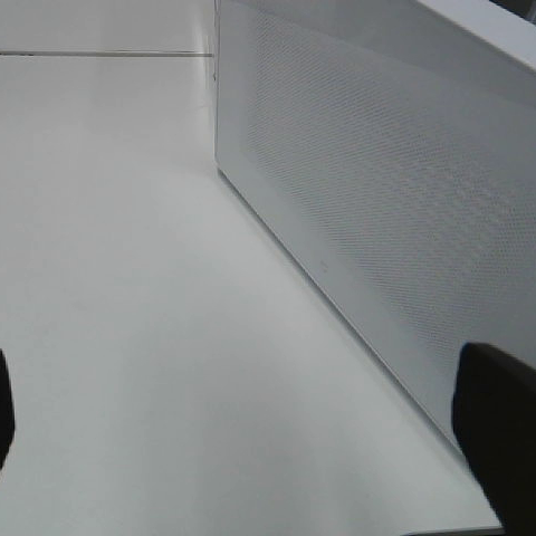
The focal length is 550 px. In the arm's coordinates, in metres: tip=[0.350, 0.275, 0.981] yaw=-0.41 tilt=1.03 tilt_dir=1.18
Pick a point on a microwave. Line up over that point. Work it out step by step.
Microwave: at (407, 212)
Spot straight below the gripper: below the picture
Offset right in the picture ~ 0.098 m
Offset up in the picture ~ 0.163 m
Picture right, in the arm's axes = (cos(yaw), sin(yaw)) = (cos(-0.41), sin(-0.41)) = (0.917, -0.399)
Picture up, in the arm's axes = (-sin(yaw), cos(yaw)) = (0.399, 0.917)
Move = offset right * picture right + offset up * picture up = 0.098 * (0.917, -0.399) + 0.163 * (0.399, 0.917) = (0.155, 0.110) m
Target = tip + move = (0.350, 0.275) + (0.155, 0.110) = (0.505, 0.385) m
Distance to move = sqrt(0.155**2 + 0.110**2) = 0.190 m
Lined up before moving (within 0.02 m)? 0.190 >= 0.02, so no
